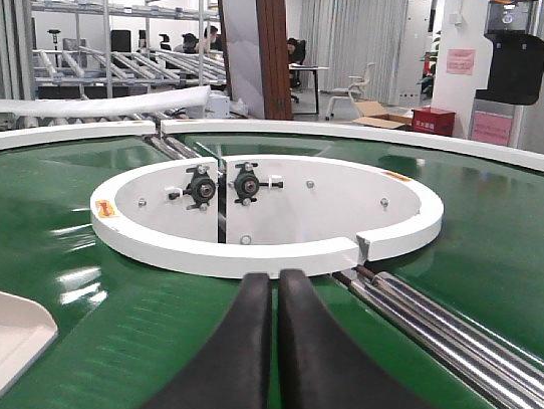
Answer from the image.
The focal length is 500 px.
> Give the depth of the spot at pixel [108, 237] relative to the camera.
0.73 metres
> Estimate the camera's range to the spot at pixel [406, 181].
1.03 metres
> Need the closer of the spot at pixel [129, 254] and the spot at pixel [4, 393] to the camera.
the spot at pixel [4, 393]
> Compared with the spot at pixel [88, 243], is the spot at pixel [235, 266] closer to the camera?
yes
